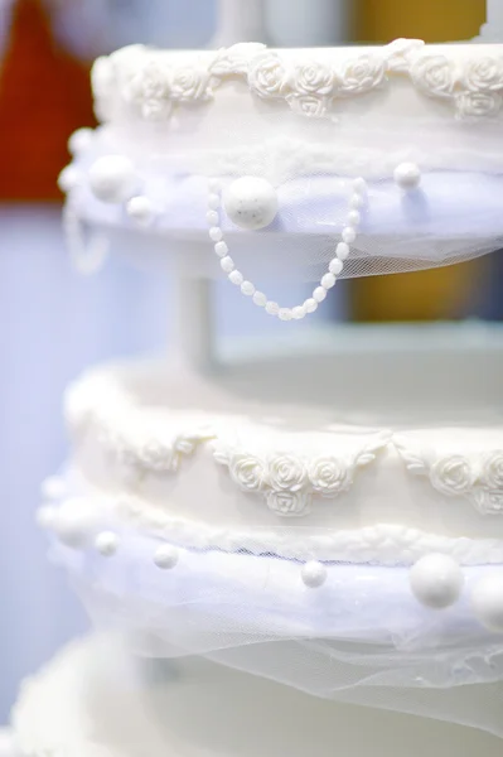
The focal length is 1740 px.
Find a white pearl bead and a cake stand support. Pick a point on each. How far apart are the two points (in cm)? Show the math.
White pearl bead: at (436, 580), depth ~ 63.4 cm
Cake stand support: at (193, 323), depth ~ 77.4 cm
Gap in the image plane ~ 13.5 cm
Depth gap = 77.4 - 63.4 = 14.0 cm
Straight-line distance = sqrt(gap in the image plane**2 + depth gap**2) = sqrt(13.5**2 + 14.0**2) = 19.4 cm
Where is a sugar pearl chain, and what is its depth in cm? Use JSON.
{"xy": [325, 278], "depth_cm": 65.7}
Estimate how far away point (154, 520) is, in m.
0.695
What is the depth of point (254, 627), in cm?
66.4
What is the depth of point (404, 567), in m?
0.654
